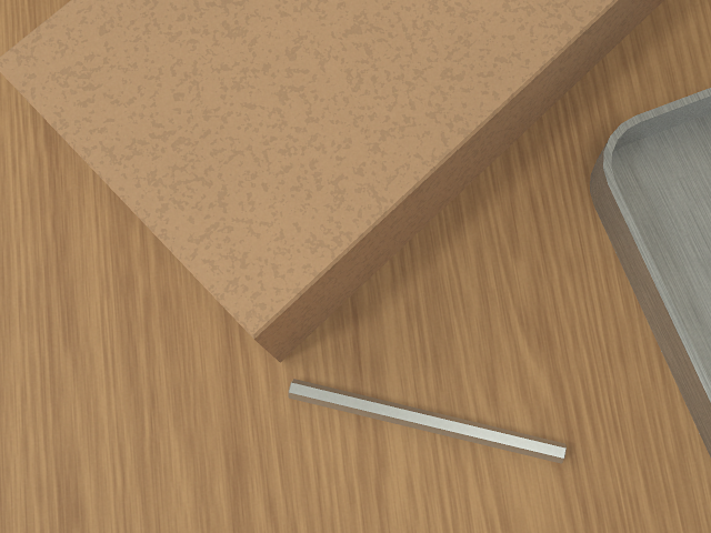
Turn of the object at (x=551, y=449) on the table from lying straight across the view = 14 degrees
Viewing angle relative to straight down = 15 degrees
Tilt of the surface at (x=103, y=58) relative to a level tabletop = 0 degrees
